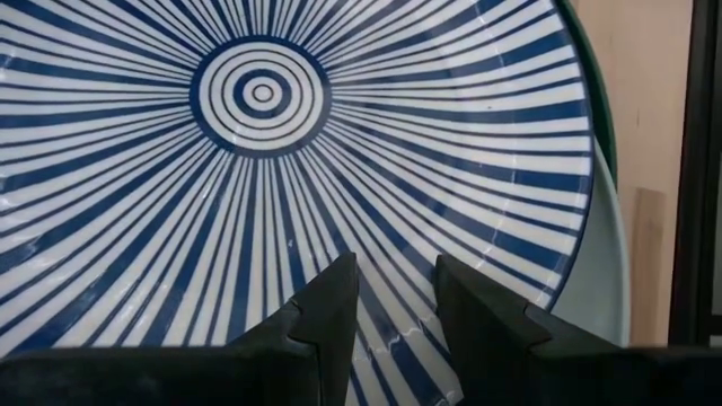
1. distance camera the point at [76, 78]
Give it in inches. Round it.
4 in
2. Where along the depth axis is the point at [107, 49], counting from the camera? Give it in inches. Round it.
5 in
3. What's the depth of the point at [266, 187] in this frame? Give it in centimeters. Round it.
12 cm
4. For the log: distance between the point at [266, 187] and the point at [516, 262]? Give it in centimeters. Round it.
8 cm
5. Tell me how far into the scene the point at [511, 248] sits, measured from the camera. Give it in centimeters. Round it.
11 cm
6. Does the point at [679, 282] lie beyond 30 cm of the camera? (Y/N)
N
